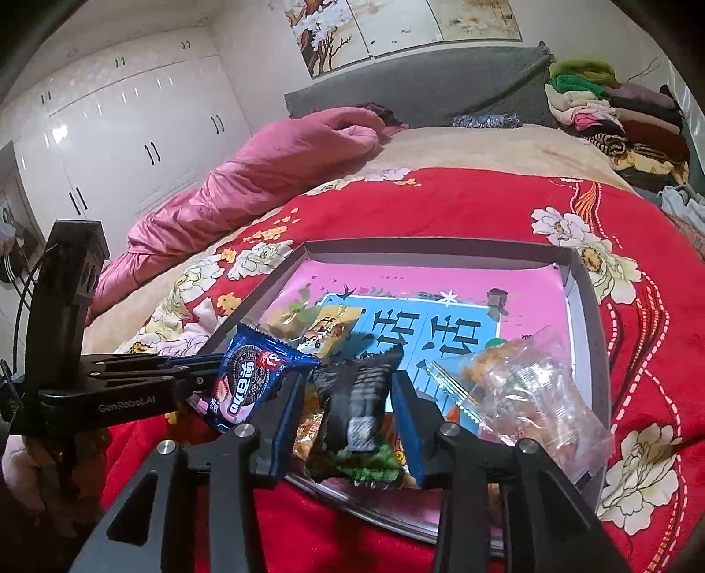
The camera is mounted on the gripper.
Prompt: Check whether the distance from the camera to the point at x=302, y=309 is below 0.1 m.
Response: No

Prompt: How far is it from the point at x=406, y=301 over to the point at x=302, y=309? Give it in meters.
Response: 0.090 m

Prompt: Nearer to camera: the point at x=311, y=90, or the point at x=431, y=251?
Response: The point at x=431, y=251, by the look of it.

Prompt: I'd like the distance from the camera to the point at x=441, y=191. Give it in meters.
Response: It's roughly 0.415 m from the lens.

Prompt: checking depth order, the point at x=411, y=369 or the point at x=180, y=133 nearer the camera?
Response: the point at x=411, y=369

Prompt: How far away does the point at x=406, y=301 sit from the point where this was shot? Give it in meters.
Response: Its depth is about 0.232 m.

